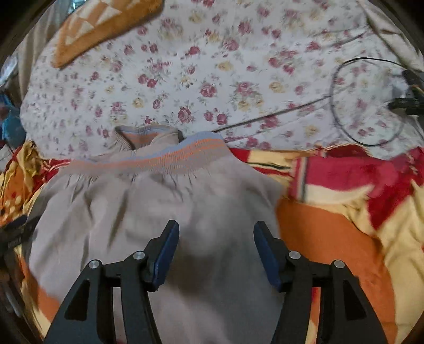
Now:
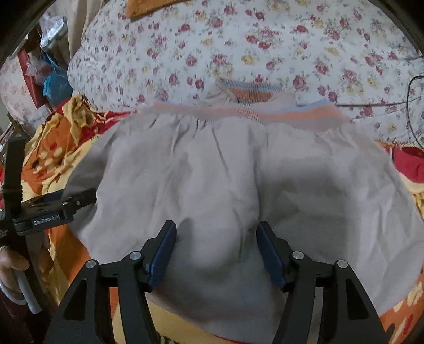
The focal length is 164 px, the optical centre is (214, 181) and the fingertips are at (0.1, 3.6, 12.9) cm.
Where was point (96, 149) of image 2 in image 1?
[37, 207]
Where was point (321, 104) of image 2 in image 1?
[197, 138]
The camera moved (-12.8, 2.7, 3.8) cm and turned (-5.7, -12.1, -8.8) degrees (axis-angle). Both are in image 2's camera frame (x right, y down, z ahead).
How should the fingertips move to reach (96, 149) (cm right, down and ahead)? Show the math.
Same point in image 1: (37, 207)
Lens distortion: too large to triangulate
Depth by eye ≈ 19.6 cm
Right of the camera ≈ -17.9 cm
Down from the camera ≈ -4.8 cm
Offset = (right, down, depth) − fingertips = (-17.9, -4.8, 19.6) − (0.1, 3.6, 12.9) = (-18.0, -8.4, 6.7) cm
Between the fingers? no
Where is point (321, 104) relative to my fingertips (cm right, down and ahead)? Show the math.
Same point in image 1: (197, 138)
Lens distortion: too large to triangulate
Depth by eye ≈ 18.5 cm
Right of the camera ≈ 15.9 cm
Down from the camera ≈ -11.4 cm
Offset = (right, down, depth) − fingertips = (15.9, -11.4, 18.5) − (0.1, 3.6, 12.9) = (15.8, -15.0, 5.6) cm
Between the fingers? no
